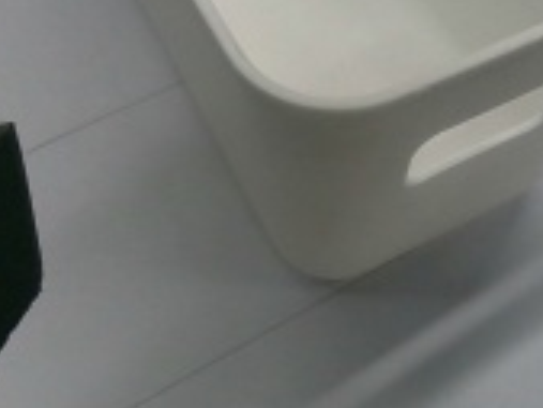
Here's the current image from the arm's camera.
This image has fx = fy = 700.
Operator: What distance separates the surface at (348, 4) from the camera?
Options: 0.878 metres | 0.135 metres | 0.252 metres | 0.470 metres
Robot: 0.252 metres
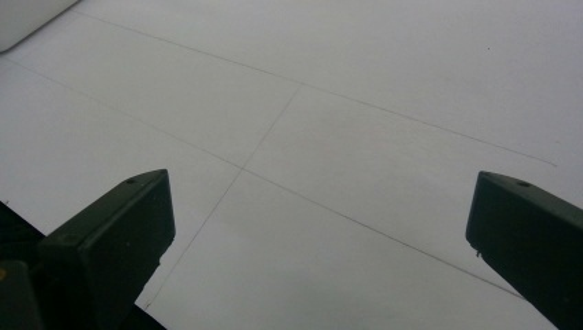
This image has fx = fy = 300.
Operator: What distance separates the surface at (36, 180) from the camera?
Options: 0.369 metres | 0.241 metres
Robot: 0.241 metres
